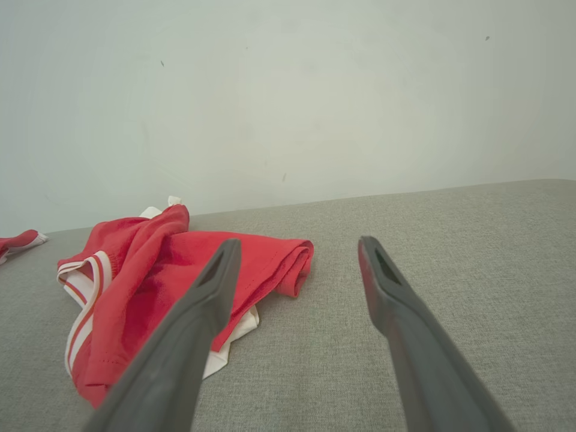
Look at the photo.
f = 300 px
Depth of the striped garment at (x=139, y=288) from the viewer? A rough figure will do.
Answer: 25 cm.
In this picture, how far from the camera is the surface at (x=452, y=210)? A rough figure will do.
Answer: 35 cm.
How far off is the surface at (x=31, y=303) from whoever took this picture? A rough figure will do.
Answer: 33 cm.
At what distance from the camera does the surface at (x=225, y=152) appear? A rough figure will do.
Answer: 63 cm.
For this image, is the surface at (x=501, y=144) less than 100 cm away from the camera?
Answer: Yes.
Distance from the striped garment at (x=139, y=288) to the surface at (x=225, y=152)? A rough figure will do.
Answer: 42 cm.
